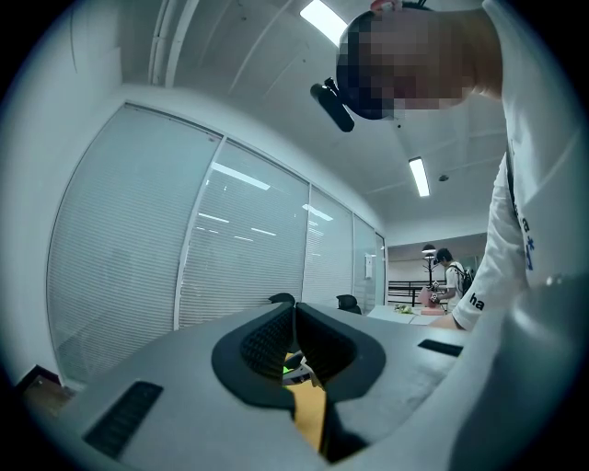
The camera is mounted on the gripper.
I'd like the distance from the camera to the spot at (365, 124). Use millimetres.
Approximately 1779 millimetres.
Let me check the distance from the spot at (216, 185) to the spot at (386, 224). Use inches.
I get 167.4 inches.
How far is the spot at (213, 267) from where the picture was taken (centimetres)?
Looks like 91.7 centimetres.
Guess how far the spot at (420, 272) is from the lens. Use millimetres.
3572 millimetres, roughly.
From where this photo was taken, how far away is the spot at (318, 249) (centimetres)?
Roughly 163.9 centimetres from the viewpoint.
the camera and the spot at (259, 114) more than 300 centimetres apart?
Nope
